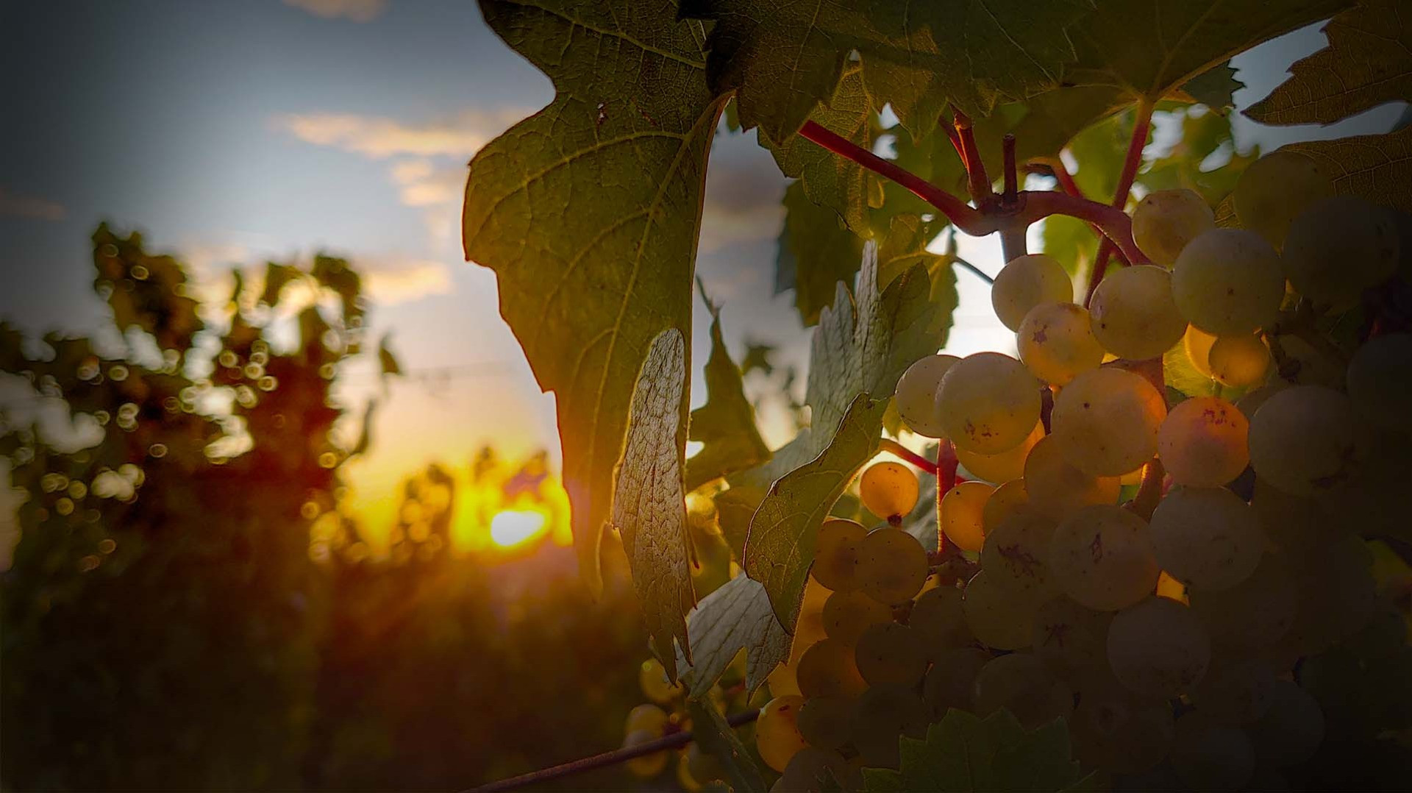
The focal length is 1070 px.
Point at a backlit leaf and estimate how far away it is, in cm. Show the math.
Position in the image: (658, 498)
Opposite edges: (658, 334), (672, 679)
Apparent size = sqrt((672 - 658)^2 + (679 - 334)^2) = 345 px
Real size ≈ 4.8 cm
Depth = focal length * real size / apparent size = 1070 * 4.8 / 345 = 14.9 cm
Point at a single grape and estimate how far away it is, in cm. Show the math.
Position in the image: (1229, 282)
Opposite edges: (1172, 274), (1284, 290)
Apparent size = sqrt((1284 - 1172)^2 + (290 - 274)^2) = 113 px
Real size ≈ 1.3 cm
Depth = focal length * real size / apparent size = 1070 * 1.3 / 113 = 12.3 cm
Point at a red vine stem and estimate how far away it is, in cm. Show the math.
Position in the image: (988, 215)
Opposite edges: (799, 133), (1144, 257)
Apparent size = sqrt((1144 - 799)^2 + (257 - 133)^2) = 367 px
Real size ≈ 5.4 cm
Depth = focal length * real size / apparent size = 1070 * 5.4 / 367 = 15.7 cm
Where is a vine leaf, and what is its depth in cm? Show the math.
Position in the image: (840, 417)
Opposite edges: (770, 601), (917, 265)
Apparent size = sqrt((917 - 770)^2 + (601 - 265)^2) = 367 px
Real size ≈ 5.8 cm
Depth = focal length * real size / apparent size = 1070 * 5.8 / 367 = 16.9 cm
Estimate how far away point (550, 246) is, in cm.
15.9
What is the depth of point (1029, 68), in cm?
13.4
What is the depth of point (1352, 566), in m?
0.131
